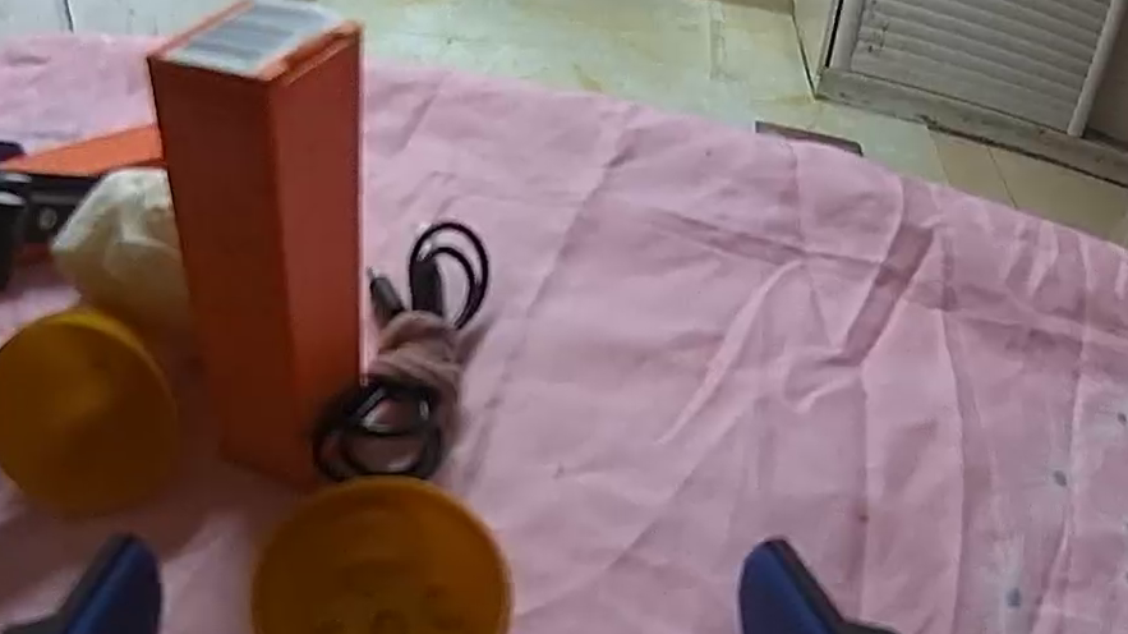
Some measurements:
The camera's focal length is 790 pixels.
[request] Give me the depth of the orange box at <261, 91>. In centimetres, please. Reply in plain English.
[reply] From where the picture was taken, the orange box at <261, 91> is about 9.6 cm away.
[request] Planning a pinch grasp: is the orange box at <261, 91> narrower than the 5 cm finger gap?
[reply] yes
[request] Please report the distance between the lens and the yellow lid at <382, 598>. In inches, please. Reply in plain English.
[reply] Looking through the camera, the yellow lid at <382, 598> is about 5.5 in away.
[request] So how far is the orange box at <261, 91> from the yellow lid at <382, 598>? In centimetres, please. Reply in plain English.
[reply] The yellow lid at <382, 598> lies at a distance from the orange box at <261, 91> of about 9.1 cm.
